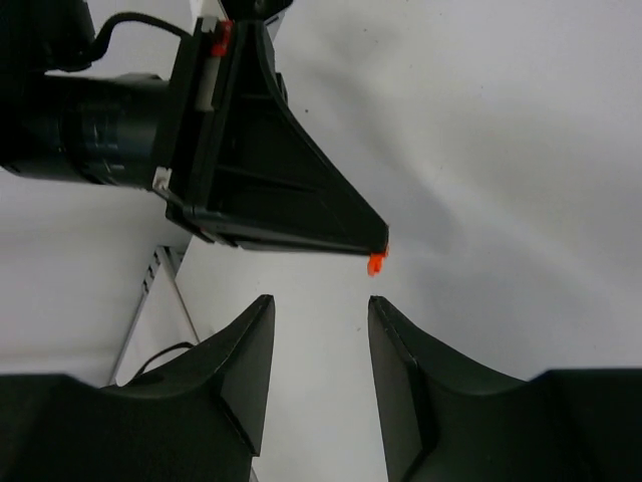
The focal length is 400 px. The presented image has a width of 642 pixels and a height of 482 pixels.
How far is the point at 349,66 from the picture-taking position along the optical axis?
0.352m

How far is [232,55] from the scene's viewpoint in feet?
0.600

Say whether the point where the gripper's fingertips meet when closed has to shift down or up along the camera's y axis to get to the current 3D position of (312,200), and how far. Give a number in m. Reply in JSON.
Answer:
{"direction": "up", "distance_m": 0.042}

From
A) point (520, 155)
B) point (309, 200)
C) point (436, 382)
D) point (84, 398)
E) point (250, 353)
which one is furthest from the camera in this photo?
point (520, 155)

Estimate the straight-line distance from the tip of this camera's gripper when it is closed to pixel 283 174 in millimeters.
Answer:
65

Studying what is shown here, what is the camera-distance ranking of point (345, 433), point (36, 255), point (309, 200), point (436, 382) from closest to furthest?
point (436, 382) < point (309, 200) < point (345, 433) < point (36, 255)

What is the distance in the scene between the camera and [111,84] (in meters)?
0.189

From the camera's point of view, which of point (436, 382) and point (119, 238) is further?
point (119, 238)

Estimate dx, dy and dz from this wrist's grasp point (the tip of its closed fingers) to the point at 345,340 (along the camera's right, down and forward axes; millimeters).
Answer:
(17, 56, 174)

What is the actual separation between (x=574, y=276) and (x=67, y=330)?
746 millimetres

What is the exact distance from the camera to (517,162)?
236mm

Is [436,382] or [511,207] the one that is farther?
[511,207]

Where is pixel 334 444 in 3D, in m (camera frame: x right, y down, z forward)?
(0.005, 0.161, 0.319)

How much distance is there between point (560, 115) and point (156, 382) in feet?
0.793

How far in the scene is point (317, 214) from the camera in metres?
0.177

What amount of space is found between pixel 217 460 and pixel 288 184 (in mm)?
125

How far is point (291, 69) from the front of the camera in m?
0.418

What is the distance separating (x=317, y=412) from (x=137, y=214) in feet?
1.387

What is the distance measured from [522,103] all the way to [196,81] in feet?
0.615

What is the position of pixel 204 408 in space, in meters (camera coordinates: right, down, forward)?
(-0.020, 0.026, 0.062)

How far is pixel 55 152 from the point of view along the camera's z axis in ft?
0.624

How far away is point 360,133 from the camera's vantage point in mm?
333

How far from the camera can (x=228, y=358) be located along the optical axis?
0.085 m

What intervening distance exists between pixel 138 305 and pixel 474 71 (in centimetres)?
66.5

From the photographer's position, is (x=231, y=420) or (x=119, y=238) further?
(x=119, y=238)

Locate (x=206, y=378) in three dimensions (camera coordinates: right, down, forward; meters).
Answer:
(-0.023, 0.025, 0.073)

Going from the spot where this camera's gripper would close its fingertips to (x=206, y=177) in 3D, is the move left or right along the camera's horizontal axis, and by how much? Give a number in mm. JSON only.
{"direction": "left", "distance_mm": 49}
